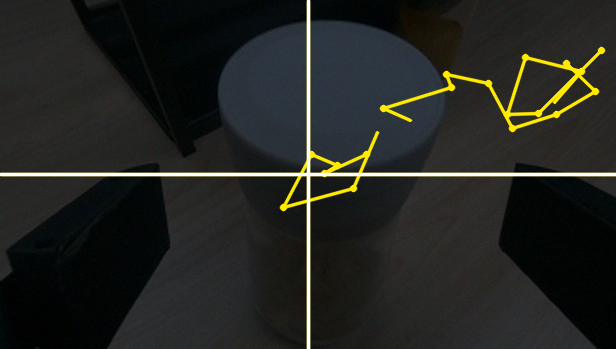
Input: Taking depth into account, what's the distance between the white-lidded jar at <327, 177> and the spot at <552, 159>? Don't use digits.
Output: twenty-two centimetres
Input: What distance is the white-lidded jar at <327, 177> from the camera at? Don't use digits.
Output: nine centimetres
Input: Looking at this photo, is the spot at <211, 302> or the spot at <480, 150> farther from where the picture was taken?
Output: the spot at <480, 150>
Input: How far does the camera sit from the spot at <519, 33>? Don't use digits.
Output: thirty-five centimetres
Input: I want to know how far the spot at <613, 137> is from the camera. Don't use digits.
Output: twenty-six centimetres
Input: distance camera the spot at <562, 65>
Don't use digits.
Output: thirty-two centimetres
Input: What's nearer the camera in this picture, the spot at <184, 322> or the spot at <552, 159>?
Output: the spot at <184, 322>
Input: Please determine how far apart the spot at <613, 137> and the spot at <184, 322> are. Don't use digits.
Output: thirty centimetres
